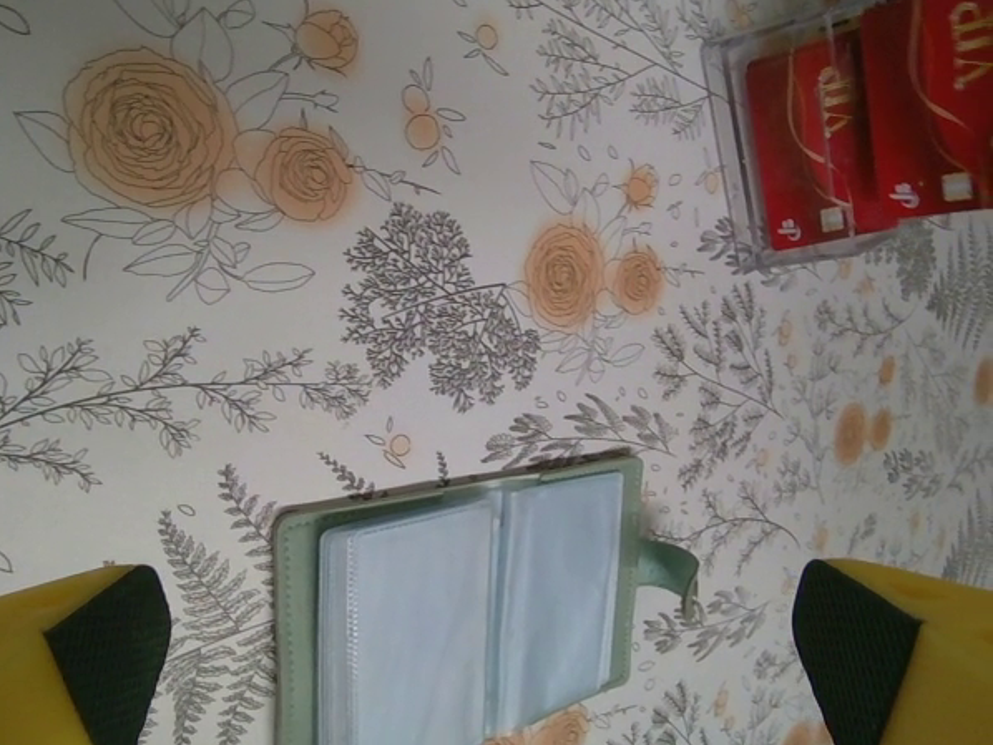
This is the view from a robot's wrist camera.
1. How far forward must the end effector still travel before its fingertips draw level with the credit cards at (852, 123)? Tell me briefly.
About 0.225 meters, forward only.
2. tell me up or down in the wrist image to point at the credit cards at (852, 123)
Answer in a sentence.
The gripper should go up.
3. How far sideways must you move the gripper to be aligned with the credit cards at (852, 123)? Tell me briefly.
Close to 0.164 meters to the right.
